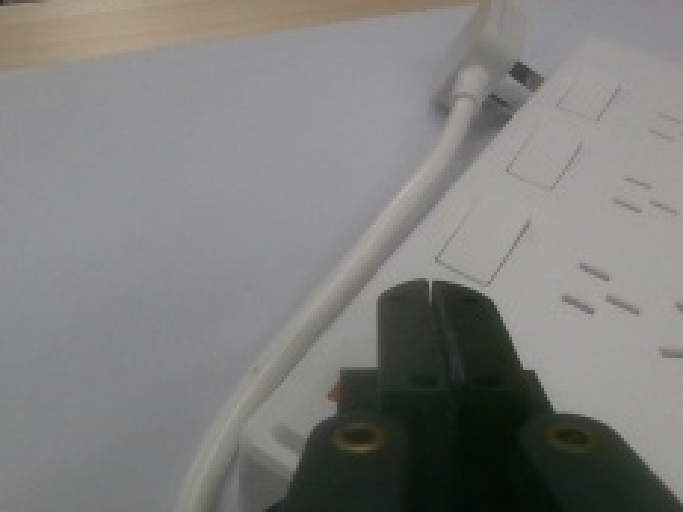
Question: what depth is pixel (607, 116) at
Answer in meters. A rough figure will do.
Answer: 0.20 meters

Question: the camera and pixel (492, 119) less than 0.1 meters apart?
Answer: no

